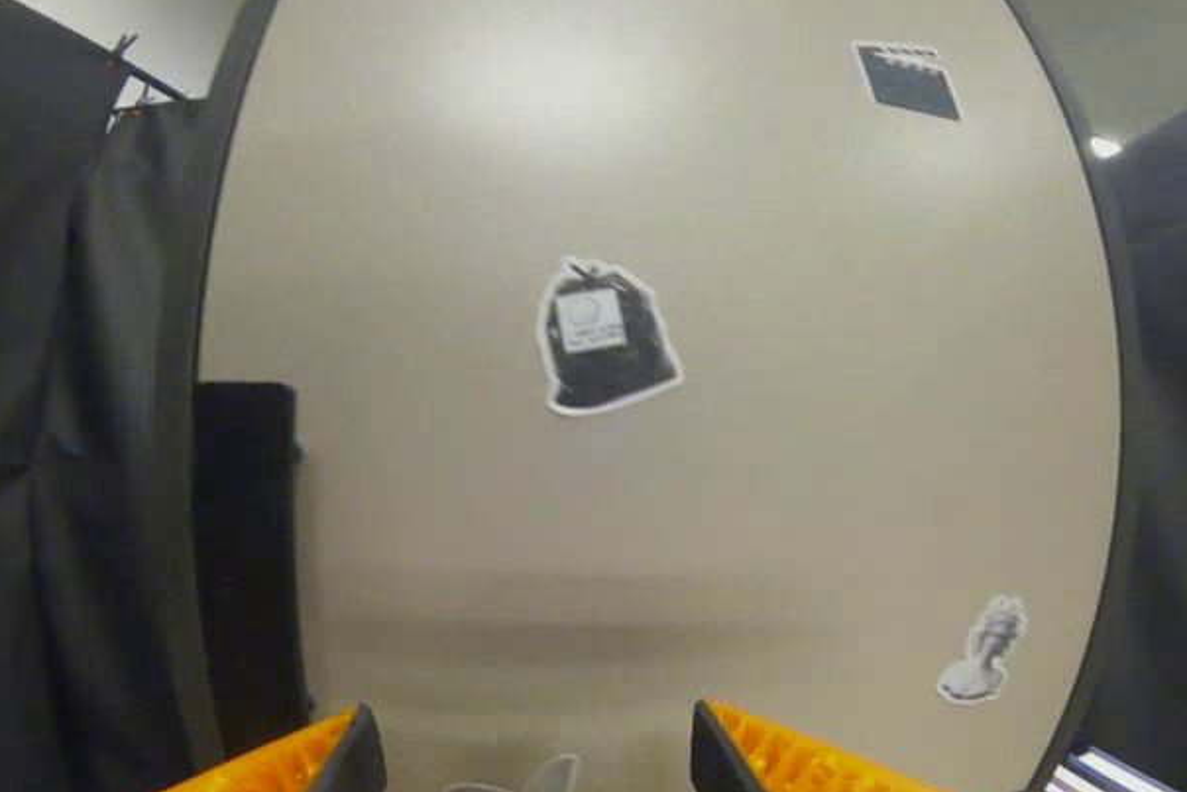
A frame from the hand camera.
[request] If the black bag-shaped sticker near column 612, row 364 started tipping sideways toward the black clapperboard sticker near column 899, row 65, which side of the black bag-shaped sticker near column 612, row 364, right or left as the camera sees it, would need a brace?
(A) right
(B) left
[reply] A
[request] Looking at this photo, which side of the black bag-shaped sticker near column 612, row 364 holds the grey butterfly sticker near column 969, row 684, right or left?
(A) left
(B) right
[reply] B
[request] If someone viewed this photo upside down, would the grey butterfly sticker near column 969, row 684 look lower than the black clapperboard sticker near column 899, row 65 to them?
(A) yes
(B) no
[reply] B
